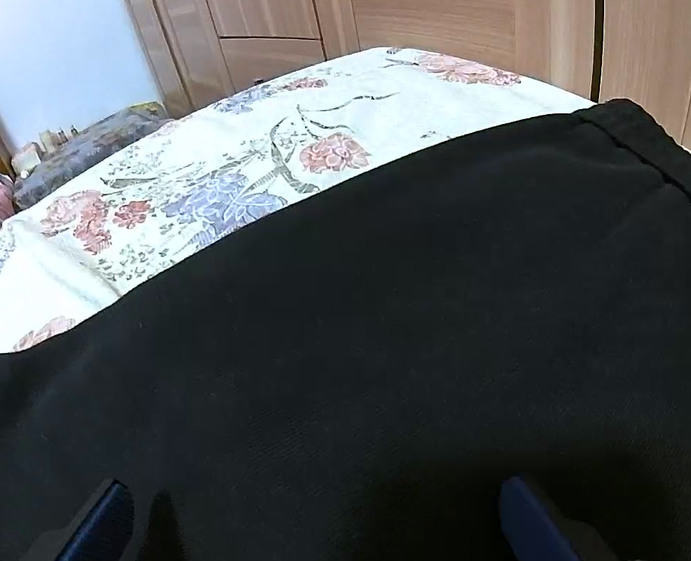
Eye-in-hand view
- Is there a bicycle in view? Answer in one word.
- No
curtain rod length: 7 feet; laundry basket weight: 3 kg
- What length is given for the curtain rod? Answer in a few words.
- 7 feet
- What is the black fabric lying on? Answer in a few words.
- A floral sheet
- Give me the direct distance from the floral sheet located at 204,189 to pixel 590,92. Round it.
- ~31 cm
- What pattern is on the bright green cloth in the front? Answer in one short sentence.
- The cloth in the front is black, not green, and it looks plain.
